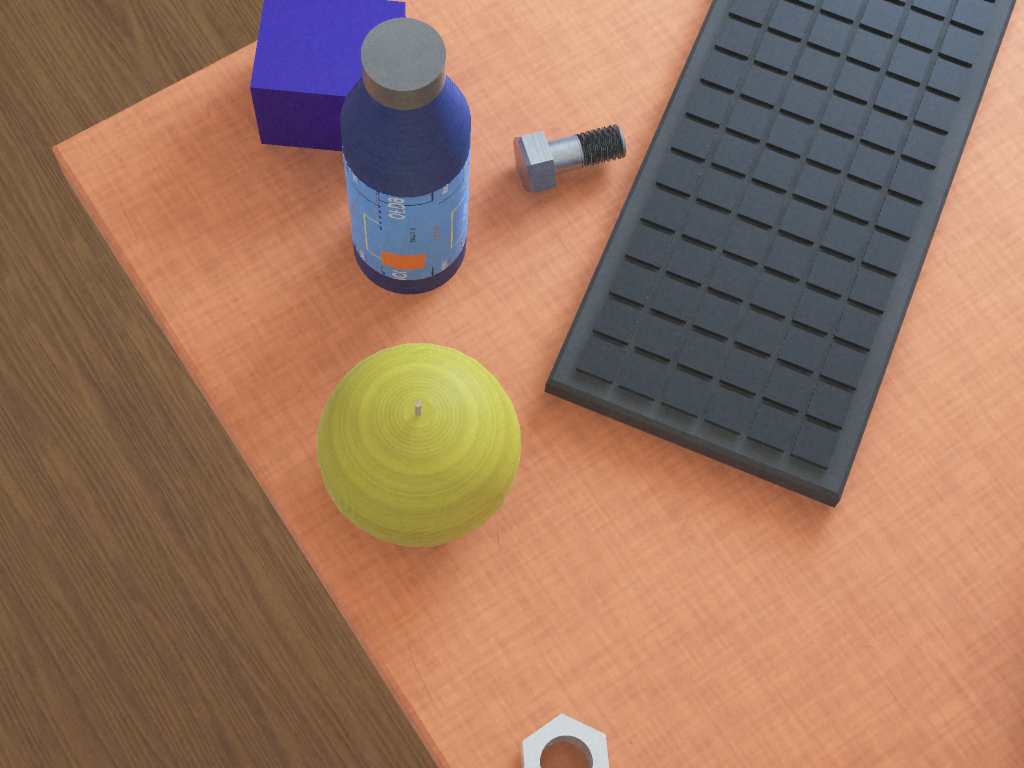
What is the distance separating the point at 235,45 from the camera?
1.534 meters

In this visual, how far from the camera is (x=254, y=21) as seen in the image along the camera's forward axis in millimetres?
1545

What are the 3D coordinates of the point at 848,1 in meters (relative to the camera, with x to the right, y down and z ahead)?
(0.154, -0.175, 0.752)

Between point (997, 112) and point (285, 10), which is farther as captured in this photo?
point (997, 112)

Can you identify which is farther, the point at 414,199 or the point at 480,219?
the point at 480,219

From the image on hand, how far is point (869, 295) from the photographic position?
69.9 cm

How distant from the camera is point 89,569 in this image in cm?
135.0

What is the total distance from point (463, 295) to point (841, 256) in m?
0.164

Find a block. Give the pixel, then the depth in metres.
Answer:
(310,66), 0.692 metres

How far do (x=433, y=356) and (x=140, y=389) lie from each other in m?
0.833

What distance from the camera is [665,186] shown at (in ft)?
2.346

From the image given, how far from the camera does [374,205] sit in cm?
63.7

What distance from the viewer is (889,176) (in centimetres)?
72.4

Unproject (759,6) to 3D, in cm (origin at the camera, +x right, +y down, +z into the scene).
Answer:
(11.3, -17.2, 74.9)

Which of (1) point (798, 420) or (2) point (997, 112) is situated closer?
(1) point (798, 420)

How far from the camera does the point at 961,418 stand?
2.294ft

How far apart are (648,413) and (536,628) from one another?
100 millimetres

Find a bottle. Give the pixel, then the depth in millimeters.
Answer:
[406, 160], 604 millimeters

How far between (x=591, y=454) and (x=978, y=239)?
7.99 inches
